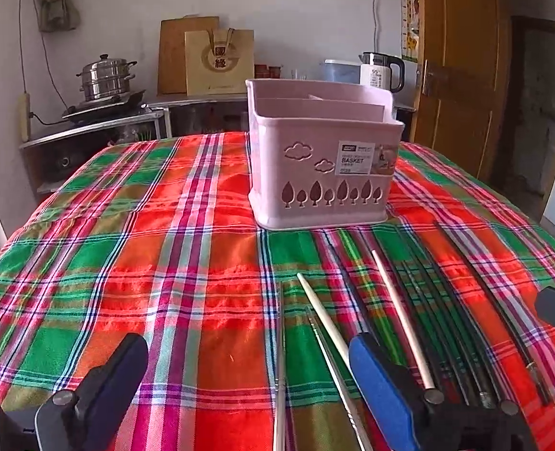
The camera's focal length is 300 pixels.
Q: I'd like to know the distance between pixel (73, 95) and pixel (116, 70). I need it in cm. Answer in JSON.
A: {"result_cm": 48.5}
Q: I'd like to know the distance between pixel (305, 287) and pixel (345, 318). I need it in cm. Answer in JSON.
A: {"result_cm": 3.9}
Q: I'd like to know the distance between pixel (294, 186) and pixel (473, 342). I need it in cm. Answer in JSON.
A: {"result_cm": 20.7}
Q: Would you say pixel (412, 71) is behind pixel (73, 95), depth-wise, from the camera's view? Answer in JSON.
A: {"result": true}
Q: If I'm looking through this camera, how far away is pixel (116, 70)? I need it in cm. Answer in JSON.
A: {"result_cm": 106.5}
